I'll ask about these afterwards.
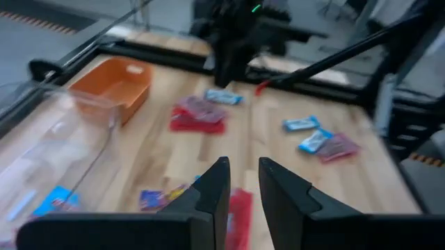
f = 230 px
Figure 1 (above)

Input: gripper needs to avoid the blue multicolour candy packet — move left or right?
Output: left
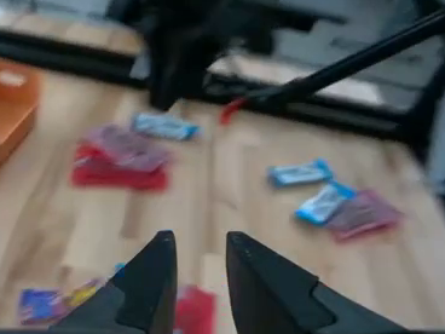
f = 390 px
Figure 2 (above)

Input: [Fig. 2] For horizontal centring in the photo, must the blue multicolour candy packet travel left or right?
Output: left
